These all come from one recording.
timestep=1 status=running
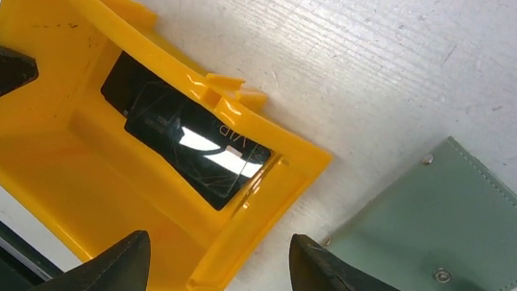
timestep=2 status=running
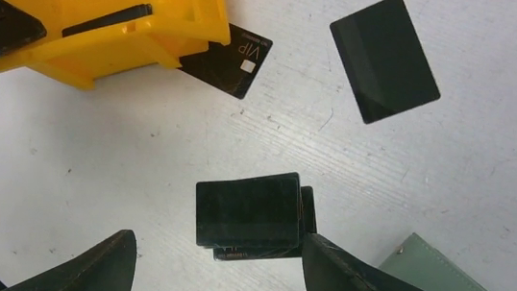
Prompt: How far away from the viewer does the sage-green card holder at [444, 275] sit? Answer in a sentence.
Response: The estimated depth of the sage-green card holder at [444, 275] from the camera is 25.0 cm.

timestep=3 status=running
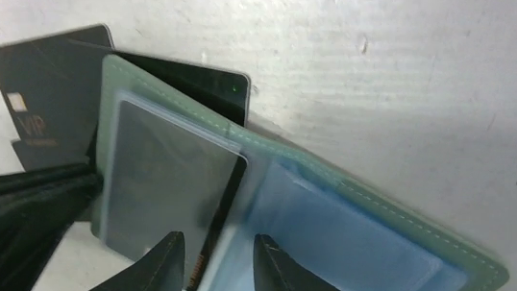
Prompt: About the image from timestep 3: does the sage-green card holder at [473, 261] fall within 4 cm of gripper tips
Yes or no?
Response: no

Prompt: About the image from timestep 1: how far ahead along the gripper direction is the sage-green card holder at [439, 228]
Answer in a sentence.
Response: In the gripper's forward direction, the gap from the tips to the sage-green card holder at [439, 228] measures 3.2 cm.

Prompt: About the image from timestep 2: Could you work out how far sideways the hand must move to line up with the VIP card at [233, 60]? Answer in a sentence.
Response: Measured sideways from the fingers, the position of the VIP card at [233, 60] is 0.9 cm right.

